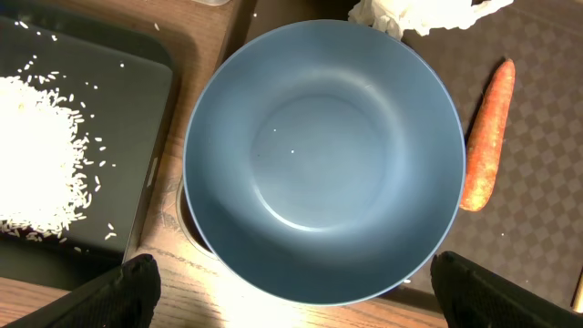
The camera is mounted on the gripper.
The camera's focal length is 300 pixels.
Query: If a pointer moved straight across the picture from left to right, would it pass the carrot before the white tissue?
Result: no
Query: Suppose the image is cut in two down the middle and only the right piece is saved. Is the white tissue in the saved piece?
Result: yes
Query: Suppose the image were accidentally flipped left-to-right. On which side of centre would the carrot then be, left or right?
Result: left
